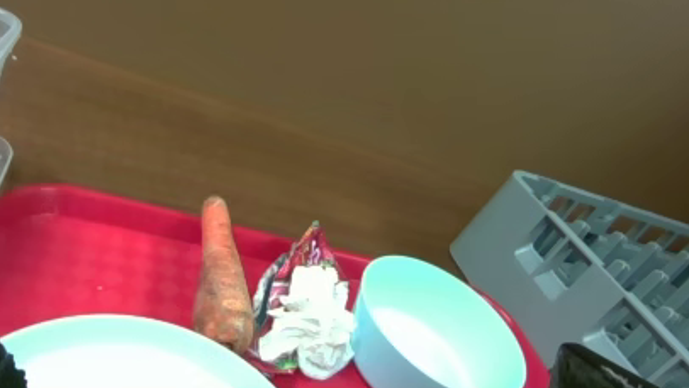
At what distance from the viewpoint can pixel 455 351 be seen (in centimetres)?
41.5

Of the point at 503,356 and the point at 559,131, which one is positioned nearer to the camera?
the point at 503,356

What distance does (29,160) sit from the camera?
0.378 m

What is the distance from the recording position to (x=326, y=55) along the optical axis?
62.1 cm

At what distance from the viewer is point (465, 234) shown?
0.560 meters

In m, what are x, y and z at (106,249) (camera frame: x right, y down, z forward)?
(-0.153, 0.036, 0.339)

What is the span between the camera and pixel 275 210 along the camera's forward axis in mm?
481

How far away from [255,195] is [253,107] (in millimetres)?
182

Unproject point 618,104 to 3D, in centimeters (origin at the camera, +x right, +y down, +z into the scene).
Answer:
(36.5, -12.1, 77.3)

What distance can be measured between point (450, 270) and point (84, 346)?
358 millimetres

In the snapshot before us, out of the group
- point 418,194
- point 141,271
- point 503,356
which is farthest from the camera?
point 418,194

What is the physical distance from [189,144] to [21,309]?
0.252 meters

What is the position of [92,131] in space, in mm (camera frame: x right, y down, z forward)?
(-213, -53, 444)

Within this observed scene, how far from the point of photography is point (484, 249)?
53.5 cm

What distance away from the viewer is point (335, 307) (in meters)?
0.355

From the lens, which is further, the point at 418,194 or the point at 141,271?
the point at 418,194

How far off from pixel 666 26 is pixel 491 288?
44.6cm

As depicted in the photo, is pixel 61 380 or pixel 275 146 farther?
pixel 275 146

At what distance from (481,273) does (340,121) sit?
25.6 cm

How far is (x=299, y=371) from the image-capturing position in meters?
0.339

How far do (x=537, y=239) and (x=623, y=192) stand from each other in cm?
46.3

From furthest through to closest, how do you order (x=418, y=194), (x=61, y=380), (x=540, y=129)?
1. (x=540, y=129)
2. (x=418, y=194)
3. (x=61, y=380)

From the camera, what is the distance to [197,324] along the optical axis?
0.304 meters
